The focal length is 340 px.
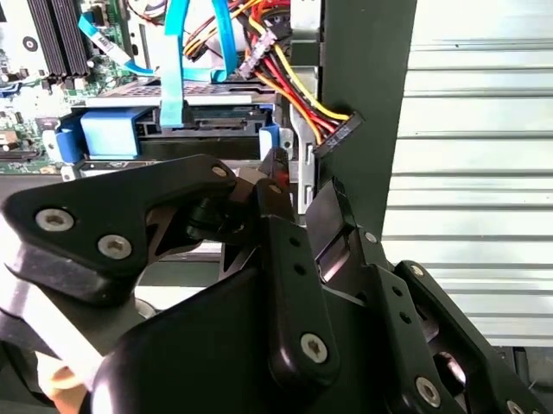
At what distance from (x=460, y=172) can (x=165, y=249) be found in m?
0.337

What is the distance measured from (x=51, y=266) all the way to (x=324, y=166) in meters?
0.123

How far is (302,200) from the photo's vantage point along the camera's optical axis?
0.178m

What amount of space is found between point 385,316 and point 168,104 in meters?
0.104

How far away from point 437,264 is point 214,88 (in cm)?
33.6

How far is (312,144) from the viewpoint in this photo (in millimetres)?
163

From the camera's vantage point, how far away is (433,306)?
105 mm

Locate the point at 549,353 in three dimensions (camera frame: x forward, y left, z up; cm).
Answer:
(57.0, -46.1, -25.0)

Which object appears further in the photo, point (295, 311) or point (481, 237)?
point (481, 237)

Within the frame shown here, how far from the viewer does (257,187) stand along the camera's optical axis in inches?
4.55

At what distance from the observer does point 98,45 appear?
0.238 meters

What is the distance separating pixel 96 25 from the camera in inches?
10.39

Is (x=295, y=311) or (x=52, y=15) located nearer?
(x=295, y=311)

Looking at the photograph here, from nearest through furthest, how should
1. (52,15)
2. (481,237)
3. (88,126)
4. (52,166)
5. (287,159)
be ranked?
1. (287,159)
2. (88,126)
3. (52,15)
4. (52,166)
5. (481,237)

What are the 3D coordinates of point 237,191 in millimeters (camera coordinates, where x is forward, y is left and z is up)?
(113, 13, 5)

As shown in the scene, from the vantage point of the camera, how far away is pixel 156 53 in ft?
0.970

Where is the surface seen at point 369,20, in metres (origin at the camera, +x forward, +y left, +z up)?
(0.133, -0.037, 0.073)

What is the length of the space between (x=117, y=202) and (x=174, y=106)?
2.43 inches

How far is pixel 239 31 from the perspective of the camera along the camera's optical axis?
281 millimetres

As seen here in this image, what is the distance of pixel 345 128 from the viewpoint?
5.40 inches

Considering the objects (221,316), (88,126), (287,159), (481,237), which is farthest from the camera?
(481,237)

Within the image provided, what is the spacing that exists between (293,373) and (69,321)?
4.1 cm

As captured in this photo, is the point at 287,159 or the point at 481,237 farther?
the point at 481,237
